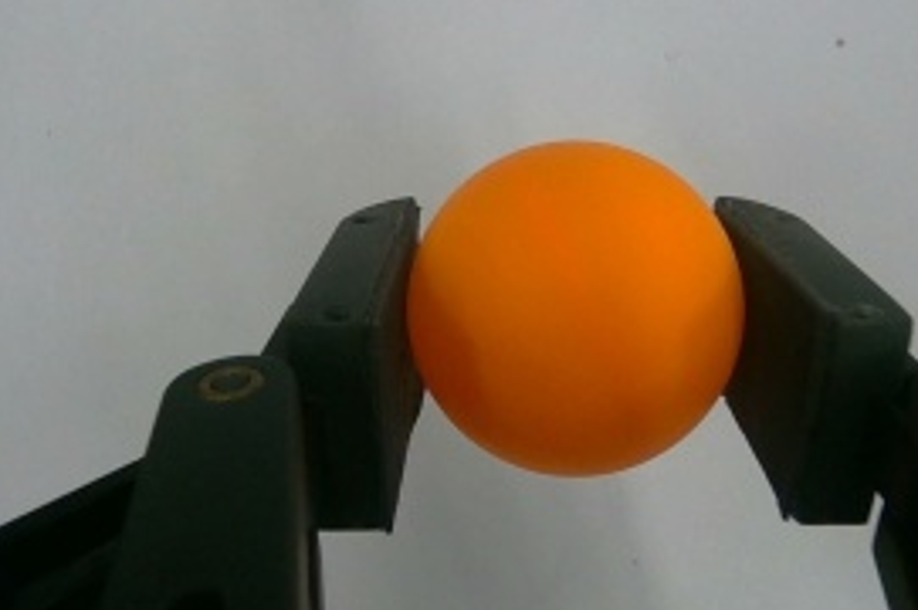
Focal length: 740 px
* **grip width for the smooth orange ball seen at (x=577, y=299):** 42 mm
* **estimated depth of the smooth orange ball seen at (x=577, y=299):** 86 mm
